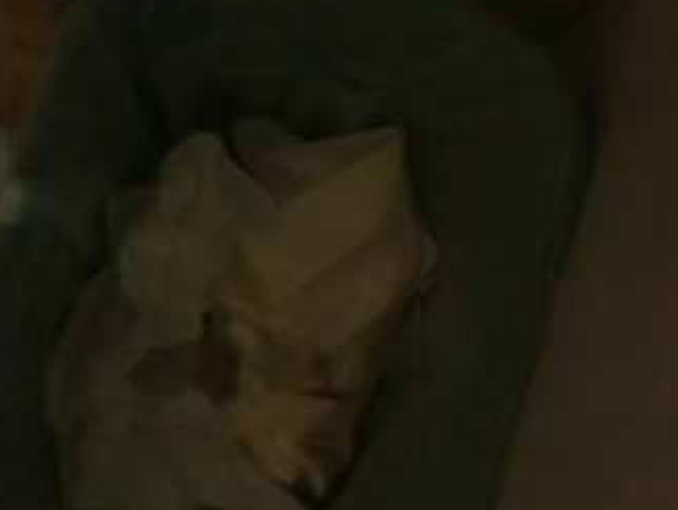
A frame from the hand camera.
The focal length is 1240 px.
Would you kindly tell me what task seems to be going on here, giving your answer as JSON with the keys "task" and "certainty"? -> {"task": "possibly putting something into or taking something out of a dark container holding crumpled pale material", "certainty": "low, as the image is dark and no gripper or action is clearly visible"}
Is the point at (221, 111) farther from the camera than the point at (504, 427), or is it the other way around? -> the point at (221, 111)
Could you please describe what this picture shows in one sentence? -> This is a dim, blurry close-up of crumpled, pale beige material, possibly paper or cloth, lying in what looks like a dark green container, with a brownish surface to the right.
